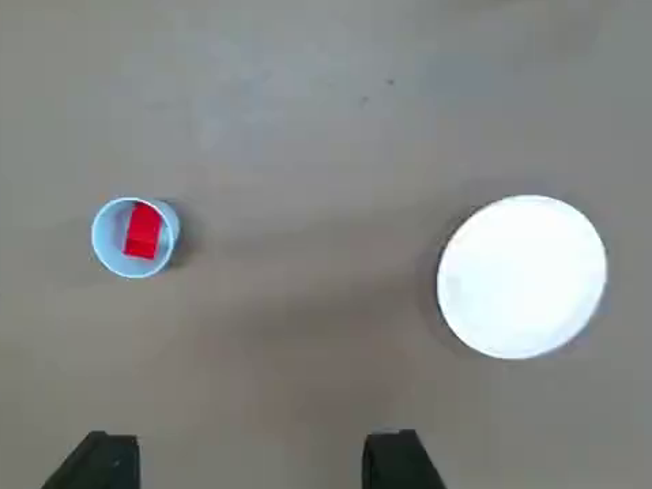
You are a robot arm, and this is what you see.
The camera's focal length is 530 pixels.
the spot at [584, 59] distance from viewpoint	22.3 inches
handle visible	No
